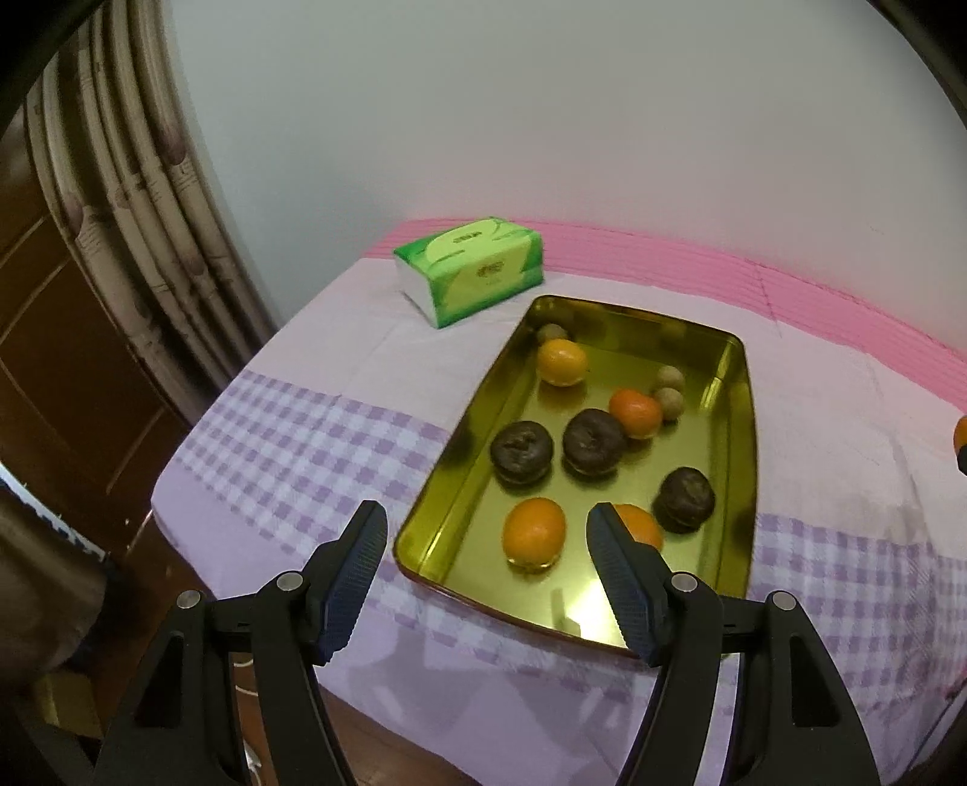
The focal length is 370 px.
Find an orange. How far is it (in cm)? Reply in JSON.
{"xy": [535, 528], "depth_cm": 18.6}
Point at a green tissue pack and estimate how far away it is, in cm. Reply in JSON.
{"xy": [458, 271], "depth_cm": 32.9}
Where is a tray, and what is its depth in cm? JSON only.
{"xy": [448, 544], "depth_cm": 21.7}
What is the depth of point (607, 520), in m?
0.099
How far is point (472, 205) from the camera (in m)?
0.541
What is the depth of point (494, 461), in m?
0.233
